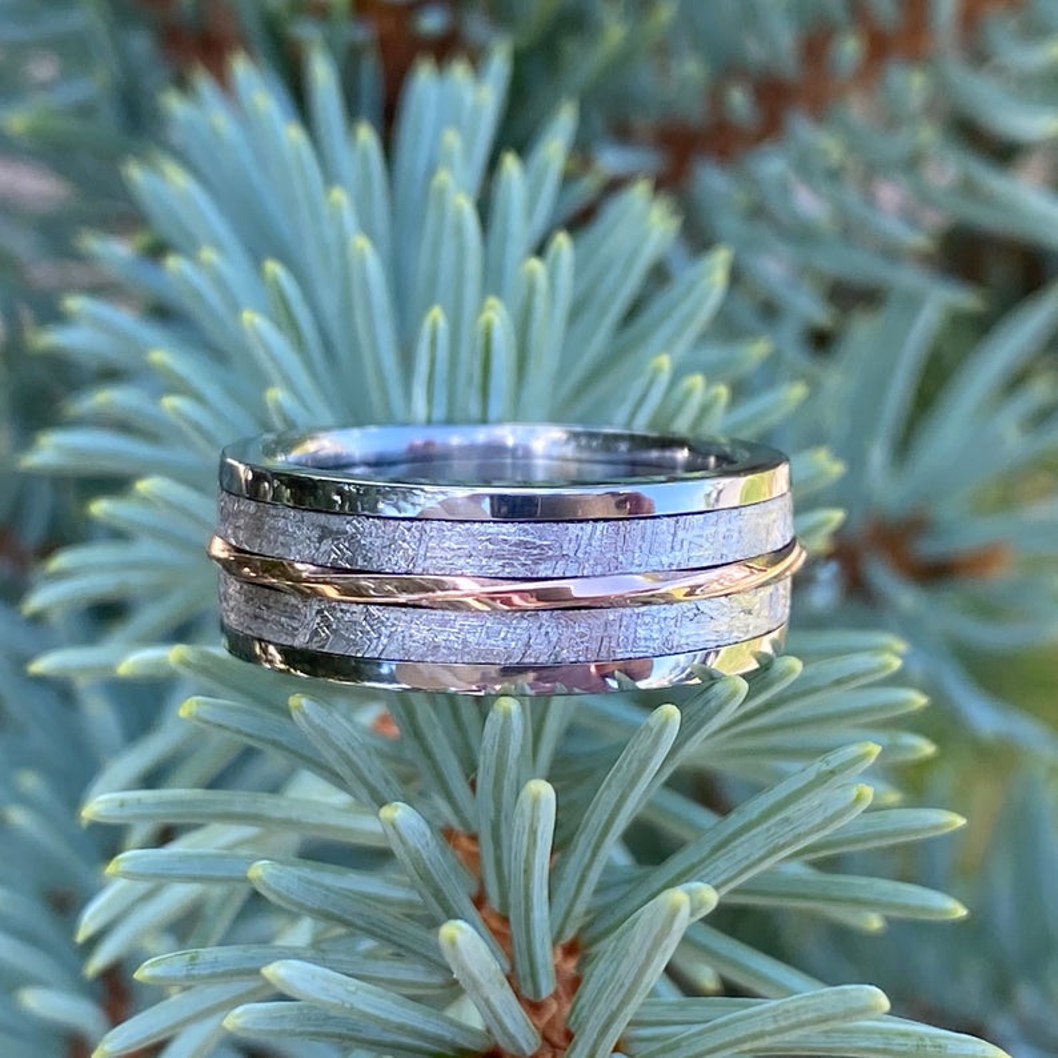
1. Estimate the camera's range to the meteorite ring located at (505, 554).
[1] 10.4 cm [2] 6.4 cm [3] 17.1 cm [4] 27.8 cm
[2] 6.4 cm
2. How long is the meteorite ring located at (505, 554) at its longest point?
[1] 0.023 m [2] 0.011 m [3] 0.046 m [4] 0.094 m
[1] 0.023 m
